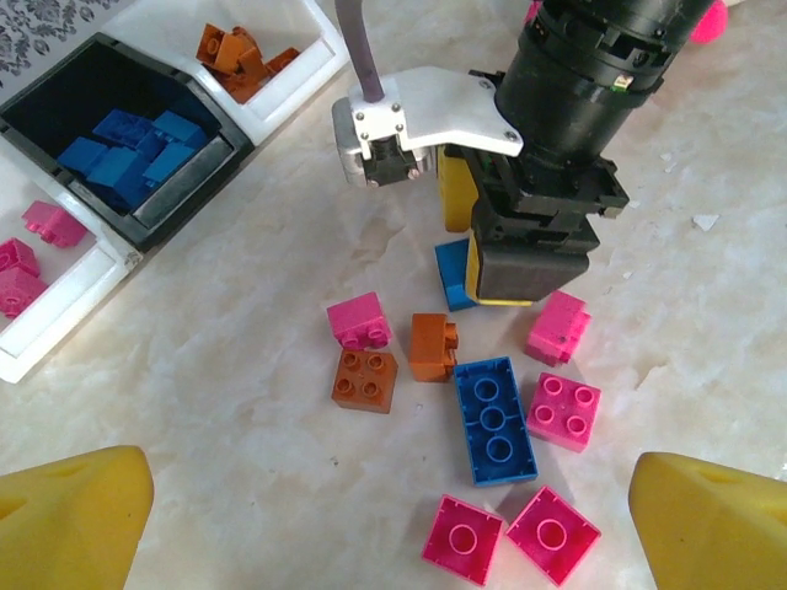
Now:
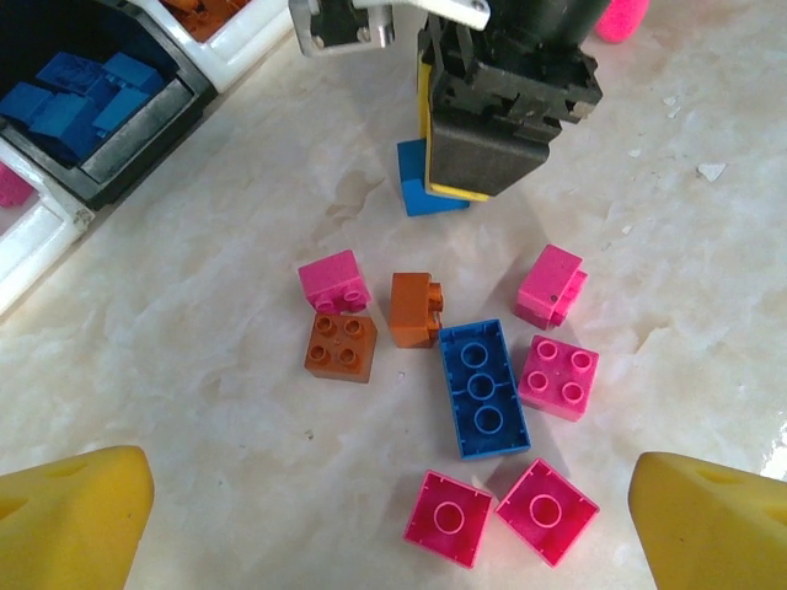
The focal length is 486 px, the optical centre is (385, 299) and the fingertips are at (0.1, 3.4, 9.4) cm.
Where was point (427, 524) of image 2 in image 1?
[443, 545]
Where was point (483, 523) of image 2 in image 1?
[494, 544]
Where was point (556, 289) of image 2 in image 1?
[563, 330]
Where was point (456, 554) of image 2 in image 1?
[470, 573]
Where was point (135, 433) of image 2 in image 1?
[175, 457]
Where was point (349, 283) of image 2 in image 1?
[373, 322]
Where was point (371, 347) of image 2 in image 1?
[392, 380]
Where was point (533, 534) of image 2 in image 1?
[540, 555]
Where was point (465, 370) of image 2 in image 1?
[478, 403]
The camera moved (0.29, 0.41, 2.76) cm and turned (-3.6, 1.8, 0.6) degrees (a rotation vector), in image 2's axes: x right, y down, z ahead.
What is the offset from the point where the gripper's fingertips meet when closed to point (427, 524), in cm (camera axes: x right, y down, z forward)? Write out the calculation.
Match in image 1: (443, 545)
Lens distortion: small
Without the rotation = (443, 545) rotated by (3.6, -1.8, -0.6) degrees = (428, 507)
Disparity in y = 507 - 524 = -17 px
Pixels from centre = 507 - 299 = 208 px
Depth = (focal length * move down - pixels from centre * move ahead) / disparity = (486 * 0.41 - 208 * 2.76) / (-17) = (199.26 - 574.08) / (-17) = -374.82 / (-17) = 22.0 cm
Right of the camera ~ 2.0 cm
Down from the camera ~ 10.4 cm
From the fingertips = (right, down, depth) - fingertips = (2.0, 10.4, 22.0) - (0.1, 3.4, 9.4) = (1.9, 7.0, 12.6) cm
Between the fingers? no
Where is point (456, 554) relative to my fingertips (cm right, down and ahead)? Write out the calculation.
Match in image 1: (470, 573)
Lens distortion: small
Without the rotation = (470, 573) rotated by (3.6, -1.8, -0.6) degrees = (454, 532)
Disparity in y = 532 - 554 = -22 px
Pixels from centre = 532 - 299 = 233 px
Depth = (focal length * move down - pixels from centre * move ahead) / disparity = (486 * 0.41 - 233 * 2.76) / (-22) = (199.26 - 643.08) / (-22) = -443.82 / (-22) = 20.2 cm
Right of the camera ~ 3.0 cm
Down from the camera ~ 10.8 cm
From the fingertips = (right, down, depth) - fingertips = (3.0, 10.8, 20.2) - (0.1, 3.4, 9.4) = (2.9, 7.4, 10.8) cm
Between the fingers? no
